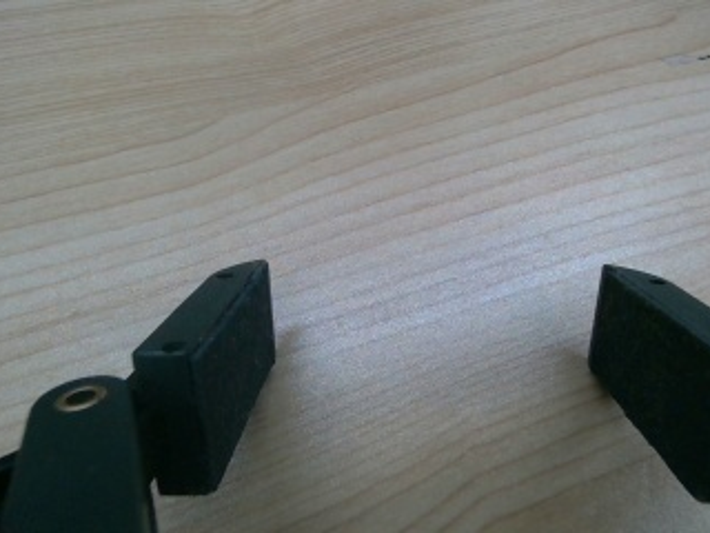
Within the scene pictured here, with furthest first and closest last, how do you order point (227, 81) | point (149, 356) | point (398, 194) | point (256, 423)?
point (227, 81) → point (398, 194) → point (256, 423) → point (149, 356)

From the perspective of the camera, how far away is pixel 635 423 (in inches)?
3.07

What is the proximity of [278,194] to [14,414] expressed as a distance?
0.077 metres

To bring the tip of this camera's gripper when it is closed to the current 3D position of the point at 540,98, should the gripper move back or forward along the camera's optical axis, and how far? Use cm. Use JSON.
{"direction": "forward", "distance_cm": 3.1}

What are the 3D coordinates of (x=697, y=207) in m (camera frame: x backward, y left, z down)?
(-0.122, -0.092, -0.016)

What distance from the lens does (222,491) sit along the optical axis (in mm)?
97

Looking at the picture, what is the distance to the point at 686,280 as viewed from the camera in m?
0.112

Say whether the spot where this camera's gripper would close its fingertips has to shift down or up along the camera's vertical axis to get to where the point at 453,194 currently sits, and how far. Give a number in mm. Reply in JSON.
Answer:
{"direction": "up", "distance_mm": 27}

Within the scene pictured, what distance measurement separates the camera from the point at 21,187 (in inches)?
5.38

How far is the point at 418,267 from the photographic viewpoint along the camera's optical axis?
0.388ft

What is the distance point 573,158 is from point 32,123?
0.520ft

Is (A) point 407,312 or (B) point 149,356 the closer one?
(B) point 149,356

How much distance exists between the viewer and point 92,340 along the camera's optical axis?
0.374ft

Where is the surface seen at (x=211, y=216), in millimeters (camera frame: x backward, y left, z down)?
(-129, 37, -13)

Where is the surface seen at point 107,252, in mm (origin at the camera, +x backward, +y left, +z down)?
(-125, 62, -4)

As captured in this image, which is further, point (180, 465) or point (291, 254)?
point (291, 254)

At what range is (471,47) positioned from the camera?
15.6cm

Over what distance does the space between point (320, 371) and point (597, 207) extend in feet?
0.274

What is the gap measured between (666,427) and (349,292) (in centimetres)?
7.0

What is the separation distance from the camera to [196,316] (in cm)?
7.3

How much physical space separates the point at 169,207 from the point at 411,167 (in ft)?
0.216

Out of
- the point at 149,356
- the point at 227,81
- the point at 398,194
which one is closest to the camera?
the point at 149,356

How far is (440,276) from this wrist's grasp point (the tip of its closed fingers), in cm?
0.8

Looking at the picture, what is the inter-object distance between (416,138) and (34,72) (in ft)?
0.406

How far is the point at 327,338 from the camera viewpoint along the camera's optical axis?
111 millimetres

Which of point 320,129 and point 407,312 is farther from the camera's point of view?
point 320,129

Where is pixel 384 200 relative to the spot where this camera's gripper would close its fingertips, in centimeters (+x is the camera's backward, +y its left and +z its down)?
(-1.6, 0.9, -2.5)
